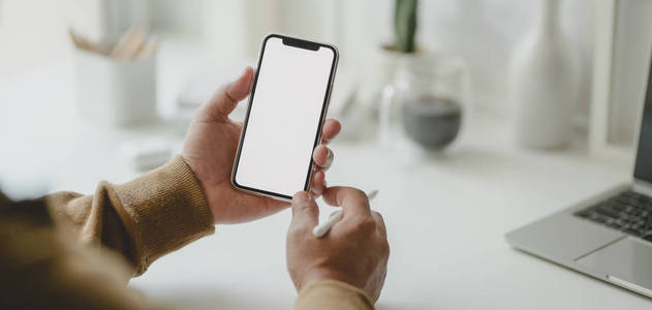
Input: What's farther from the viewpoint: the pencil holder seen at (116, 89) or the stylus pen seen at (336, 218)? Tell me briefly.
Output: The pencil holder, by depth.
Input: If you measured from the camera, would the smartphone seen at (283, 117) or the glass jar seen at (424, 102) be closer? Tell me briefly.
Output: The smartphone is nearer.
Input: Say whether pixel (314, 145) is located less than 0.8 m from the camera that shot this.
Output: Nope
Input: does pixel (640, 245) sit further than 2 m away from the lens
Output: Nope
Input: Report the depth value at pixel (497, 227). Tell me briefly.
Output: Roughly 1.151 m.
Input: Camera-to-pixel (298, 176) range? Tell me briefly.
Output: Around 1.077 m.
